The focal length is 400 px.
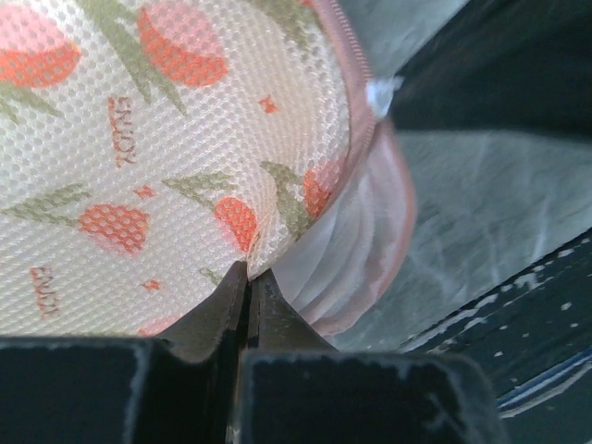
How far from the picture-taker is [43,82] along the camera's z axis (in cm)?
11.2

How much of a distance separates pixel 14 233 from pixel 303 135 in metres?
0.10

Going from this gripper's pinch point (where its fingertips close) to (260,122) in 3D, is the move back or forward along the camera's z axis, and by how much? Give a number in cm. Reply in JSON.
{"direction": "back", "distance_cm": 2.3}

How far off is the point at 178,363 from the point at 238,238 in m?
0.10

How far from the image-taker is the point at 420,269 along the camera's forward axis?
0.656ft

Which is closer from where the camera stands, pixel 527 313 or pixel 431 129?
pixel 431 129

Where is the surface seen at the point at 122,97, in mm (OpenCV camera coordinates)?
(-54, -38, 120)

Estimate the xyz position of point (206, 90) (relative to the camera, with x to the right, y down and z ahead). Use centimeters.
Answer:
(-2.8, -4.1, 12.3)

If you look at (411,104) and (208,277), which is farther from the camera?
(208,277)

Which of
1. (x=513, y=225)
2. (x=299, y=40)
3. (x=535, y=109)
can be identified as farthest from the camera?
(x=513, y=225)

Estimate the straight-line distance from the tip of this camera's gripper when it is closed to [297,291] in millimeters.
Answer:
23

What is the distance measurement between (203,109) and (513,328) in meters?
0.19

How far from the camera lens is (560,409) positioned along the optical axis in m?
0.23

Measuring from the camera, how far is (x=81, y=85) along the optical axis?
0.12 m

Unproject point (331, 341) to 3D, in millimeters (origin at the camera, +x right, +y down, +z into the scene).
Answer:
(18, 62, 208)

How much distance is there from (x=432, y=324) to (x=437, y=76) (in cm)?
15.0

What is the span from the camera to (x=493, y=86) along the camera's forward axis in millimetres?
89

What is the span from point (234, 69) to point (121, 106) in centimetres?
3.7

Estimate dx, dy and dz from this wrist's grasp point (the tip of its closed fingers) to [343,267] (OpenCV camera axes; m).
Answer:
(0.034, 0.000, 0.013)

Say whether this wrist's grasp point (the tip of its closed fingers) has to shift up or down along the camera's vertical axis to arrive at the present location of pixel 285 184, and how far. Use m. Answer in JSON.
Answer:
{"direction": "up", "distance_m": 0.030}

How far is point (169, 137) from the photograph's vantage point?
127 mm

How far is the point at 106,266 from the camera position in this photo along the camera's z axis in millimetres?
137

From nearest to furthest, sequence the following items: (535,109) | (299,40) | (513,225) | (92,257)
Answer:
(535,109), (299,40), (92,257), (513,225)

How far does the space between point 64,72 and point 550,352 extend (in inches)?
10.08

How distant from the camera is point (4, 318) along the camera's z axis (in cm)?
13.4

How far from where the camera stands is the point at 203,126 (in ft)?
0.42

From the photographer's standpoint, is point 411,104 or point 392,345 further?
point 392,345
